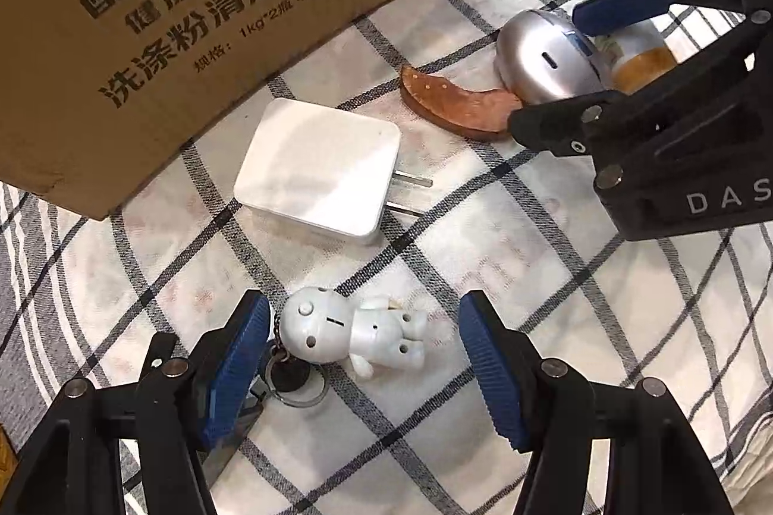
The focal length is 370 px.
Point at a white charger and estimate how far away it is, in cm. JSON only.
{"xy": [316, 166], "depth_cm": 12.8}
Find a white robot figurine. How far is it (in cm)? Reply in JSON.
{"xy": [323, 326], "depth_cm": 11.1}
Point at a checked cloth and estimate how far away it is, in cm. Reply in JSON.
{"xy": [399, 474], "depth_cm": 11.9}
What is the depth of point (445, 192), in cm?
14.6
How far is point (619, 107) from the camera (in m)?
0.075
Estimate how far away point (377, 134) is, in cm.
13.0
